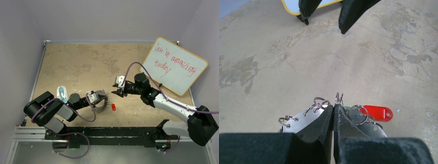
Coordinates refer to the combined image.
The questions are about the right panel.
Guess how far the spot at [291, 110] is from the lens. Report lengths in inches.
9.8 inches
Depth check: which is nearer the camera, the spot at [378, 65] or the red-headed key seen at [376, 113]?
the red-headed key seen at [376, 113]
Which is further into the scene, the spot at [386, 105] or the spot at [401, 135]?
the spot at [386, 105]
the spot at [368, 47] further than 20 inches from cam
no
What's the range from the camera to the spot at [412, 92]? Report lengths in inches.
9.0 inches
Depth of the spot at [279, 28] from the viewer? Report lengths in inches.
16.9 inches
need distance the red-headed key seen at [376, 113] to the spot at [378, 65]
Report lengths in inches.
4.2 inches
